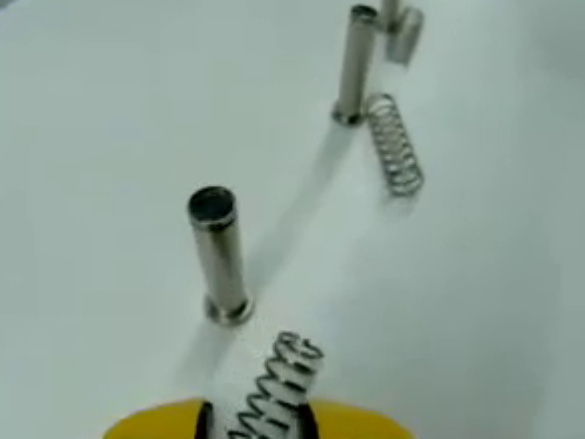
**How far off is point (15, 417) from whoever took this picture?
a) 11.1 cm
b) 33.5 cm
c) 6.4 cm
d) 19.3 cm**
a)

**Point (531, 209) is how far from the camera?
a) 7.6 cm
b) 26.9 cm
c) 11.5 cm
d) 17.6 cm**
d)

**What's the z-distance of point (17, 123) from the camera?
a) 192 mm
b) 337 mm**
a)

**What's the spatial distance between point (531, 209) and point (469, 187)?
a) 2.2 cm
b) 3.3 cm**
b)

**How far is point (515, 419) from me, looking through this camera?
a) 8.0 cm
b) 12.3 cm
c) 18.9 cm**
b)

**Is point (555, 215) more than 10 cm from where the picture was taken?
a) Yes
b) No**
a)

